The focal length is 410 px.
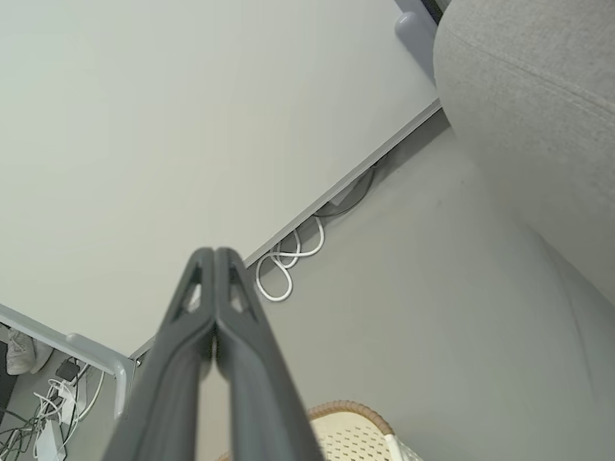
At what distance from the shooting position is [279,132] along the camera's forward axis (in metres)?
0.723

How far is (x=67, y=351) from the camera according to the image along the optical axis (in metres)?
0.892

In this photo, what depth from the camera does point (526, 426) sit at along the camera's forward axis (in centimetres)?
48.2

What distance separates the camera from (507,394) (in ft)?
1.677

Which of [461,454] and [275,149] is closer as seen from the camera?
[461,454]

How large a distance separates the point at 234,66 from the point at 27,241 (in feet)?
1.732

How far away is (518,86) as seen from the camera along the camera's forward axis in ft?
1.009

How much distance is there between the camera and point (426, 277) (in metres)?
0.672

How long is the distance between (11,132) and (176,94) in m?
0.290

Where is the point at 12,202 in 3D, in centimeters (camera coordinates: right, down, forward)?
(-54.9, -5.5, 65.6)

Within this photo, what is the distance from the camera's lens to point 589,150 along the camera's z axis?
0.258 metres

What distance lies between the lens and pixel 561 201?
31.0 centimetres

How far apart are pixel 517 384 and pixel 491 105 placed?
0.337m

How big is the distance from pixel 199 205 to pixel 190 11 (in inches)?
13.19

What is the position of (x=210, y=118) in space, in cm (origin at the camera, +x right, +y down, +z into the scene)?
(-16.5, -19.3, 67.4)

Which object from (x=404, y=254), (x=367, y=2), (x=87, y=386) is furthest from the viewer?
(x=87, y=386)

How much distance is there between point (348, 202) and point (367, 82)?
0.252 metres

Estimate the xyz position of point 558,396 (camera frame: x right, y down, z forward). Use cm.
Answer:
(26.6, 17.9, 48.2)

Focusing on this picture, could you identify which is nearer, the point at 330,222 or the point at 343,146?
the point at 343,146

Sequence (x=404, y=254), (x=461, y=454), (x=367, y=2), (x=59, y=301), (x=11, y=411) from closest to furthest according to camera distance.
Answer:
(x=461, y=454)
(x=367, y=2)
(x=404, y=254)
(x=59, y=301)
(x=11, y=411)

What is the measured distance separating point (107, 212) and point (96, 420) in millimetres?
721

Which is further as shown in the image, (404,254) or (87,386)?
(87,386)

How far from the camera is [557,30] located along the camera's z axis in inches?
11.18
